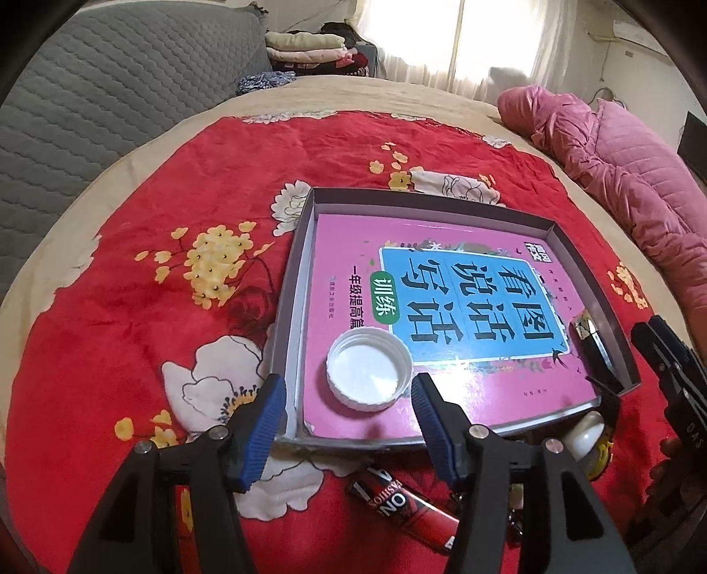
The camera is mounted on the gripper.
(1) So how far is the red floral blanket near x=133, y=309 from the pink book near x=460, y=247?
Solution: Roughly 12.2 in.
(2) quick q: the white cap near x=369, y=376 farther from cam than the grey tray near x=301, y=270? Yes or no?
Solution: No
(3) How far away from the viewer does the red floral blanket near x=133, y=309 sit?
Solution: 7.1 in.
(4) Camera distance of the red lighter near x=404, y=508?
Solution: I'd say 4.6 in.
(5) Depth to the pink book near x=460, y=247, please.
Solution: About 9.8 in.
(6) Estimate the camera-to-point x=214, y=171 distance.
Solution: 12.7 in.
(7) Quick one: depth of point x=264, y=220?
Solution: Somewhere near 10.0 in.
